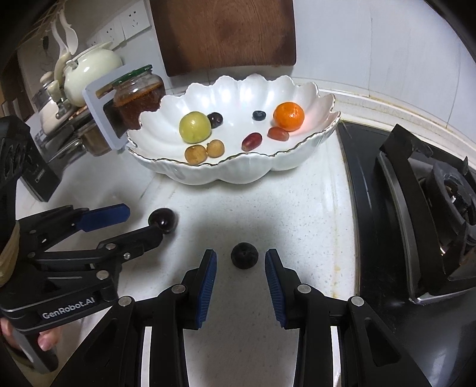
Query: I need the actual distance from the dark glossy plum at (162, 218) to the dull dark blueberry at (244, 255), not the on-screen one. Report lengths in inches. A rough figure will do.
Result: Best guess: 3 in.
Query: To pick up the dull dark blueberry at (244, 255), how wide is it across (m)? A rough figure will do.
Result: Around 0.02 m across.
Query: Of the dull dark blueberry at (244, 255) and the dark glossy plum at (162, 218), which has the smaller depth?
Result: The nearer one is the dull dark blueberry.
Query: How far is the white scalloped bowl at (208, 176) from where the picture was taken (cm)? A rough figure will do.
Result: 16 cm.
